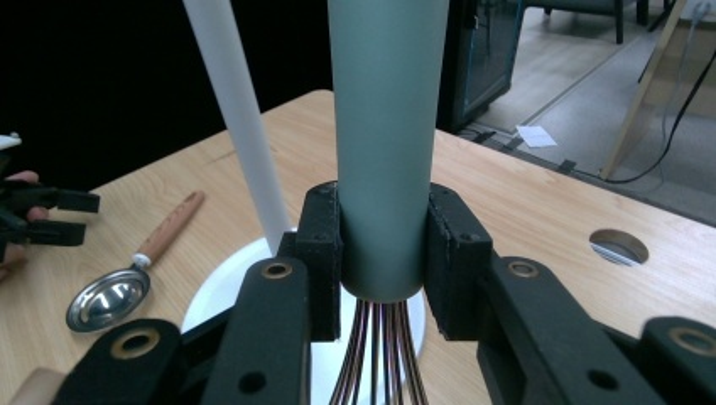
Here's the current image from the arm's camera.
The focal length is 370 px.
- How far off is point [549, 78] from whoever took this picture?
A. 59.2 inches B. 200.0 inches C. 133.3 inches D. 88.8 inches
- D
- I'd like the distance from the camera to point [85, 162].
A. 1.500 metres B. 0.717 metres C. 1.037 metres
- C
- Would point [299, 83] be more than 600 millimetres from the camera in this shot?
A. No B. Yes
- B
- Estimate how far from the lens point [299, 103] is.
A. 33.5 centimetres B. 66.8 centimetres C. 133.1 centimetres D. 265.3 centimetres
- B
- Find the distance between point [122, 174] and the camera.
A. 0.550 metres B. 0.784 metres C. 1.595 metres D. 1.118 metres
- D
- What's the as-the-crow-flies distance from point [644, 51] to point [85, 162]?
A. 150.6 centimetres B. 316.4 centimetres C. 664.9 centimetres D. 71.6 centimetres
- B
